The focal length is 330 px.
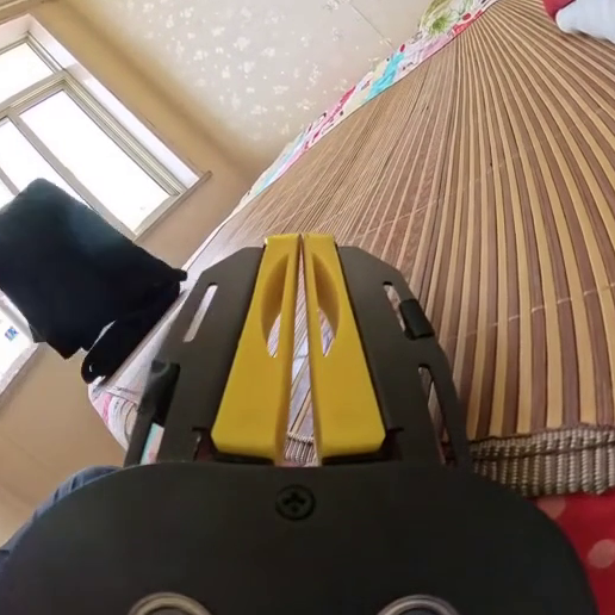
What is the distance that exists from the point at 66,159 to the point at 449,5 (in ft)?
7.352

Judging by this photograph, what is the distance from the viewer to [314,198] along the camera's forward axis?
468 millimetres

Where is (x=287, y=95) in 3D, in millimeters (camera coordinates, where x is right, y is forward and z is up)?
(-103, 1599, 1170)

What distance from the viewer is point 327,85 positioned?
1464mm

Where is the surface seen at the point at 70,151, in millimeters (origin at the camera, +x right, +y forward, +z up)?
(-1561, 1667, 954)

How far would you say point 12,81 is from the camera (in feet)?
4.529

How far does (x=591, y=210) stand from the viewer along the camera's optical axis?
0.303 feet

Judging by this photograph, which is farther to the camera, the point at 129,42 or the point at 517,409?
the point at 129,42

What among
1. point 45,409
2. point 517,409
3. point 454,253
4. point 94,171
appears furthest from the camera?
point 94,171

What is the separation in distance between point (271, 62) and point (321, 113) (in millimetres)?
404

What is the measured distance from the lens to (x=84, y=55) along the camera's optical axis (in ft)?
5.058

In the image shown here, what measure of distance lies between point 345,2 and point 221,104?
3.387ft

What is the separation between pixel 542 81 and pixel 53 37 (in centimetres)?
290.8

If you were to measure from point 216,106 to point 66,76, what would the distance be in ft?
4.055

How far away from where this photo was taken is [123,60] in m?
1.705

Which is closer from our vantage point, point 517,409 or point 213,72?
point 517,409

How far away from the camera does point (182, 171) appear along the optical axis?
77.40 inches

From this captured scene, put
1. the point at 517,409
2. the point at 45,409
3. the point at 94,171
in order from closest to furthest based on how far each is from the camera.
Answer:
the point at 517,409
the point at 45,409
the point at 94,171

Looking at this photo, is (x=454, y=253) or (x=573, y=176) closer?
(x=573, y=176)

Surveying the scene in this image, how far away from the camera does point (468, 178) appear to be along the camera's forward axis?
0.592 feet

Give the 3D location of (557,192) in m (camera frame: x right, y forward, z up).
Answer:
(0.107, 0.112, 0.043)

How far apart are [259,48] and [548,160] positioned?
1873 mm

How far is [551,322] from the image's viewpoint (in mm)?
86
